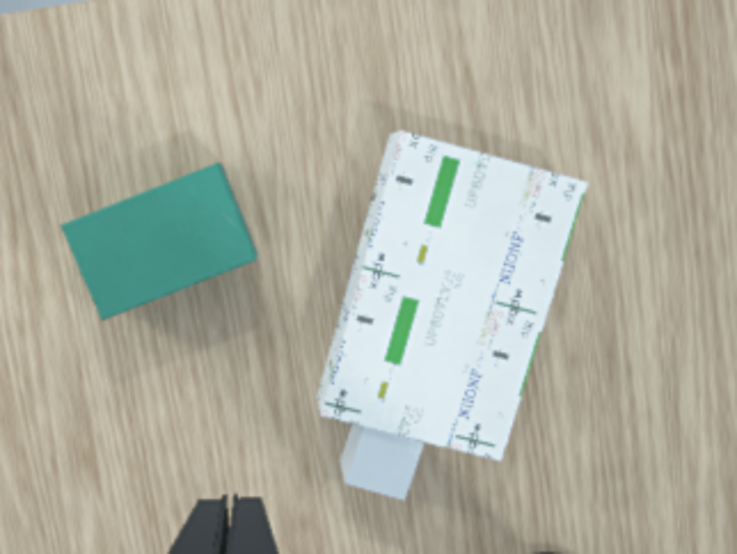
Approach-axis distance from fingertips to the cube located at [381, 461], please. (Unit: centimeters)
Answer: Around 29.0 centimeters
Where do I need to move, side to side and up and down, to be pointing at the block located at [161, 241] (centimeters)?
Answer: 5.2 centimeters to the left; 0.7 centimeters up
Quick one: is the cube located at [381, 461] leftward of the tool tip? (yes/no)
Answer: No
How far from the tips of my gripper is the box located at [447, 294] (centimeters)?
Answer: Around 30.5 centimeters
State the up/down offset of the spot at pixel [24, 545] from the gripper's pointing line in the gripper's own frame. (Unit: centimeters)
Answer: 17.7 centimeters down
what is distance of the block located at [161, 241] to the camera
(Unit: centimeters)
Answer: Around 40.9 centimeters
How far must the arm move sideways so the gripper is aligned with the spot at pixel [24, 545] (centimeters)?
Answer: 14.2 centimeters to the left
